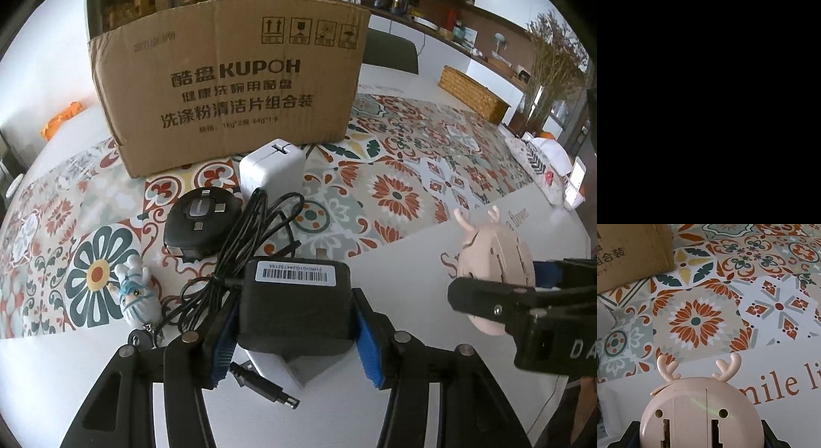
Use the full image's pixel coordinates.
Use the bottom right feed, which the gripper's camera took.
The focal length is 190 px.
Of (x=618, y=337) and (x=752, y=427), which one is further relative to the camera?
(x=618, y=337)

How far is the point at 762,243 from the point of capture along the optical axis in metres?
0.26

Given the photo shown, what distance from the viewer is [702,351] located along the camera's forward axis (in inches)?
6.90

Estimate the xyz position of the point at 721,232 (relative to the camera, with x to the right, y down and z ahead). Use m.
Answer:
(0.023, -0.175, 0.283)

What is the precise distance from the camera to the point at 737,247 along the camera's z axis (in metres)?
0.26

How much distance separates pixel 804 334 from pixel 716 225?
0.797 feet

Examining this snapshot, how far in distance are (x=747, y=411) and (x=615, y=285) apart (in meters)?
0.23

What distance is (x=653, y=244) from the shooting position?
19.0 centimetres

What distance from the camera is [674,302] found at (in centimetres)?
20.9

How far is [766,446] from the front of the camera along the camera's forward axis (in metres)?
0.08

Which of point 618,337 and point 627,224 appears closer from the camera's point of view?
point 627,224

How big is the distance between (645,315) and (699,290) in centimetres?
6.7

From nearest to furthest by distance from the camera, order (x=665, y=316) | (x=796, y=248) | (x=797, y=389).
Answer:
(x=797, y=389) < (x=665, y=316) < (x=796, y=248)

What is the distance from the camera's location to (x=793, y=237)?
27.2 cm

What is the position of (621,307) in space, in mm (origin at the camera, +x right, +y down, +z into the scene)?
(-107, -39, 217)

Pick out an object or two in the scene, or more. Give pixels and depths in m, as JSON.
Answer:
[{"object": "round pink deer-antlered gadget", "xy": [702, 438], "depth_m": 0.079}]

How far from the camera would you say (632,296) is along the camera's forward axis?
22.5cm
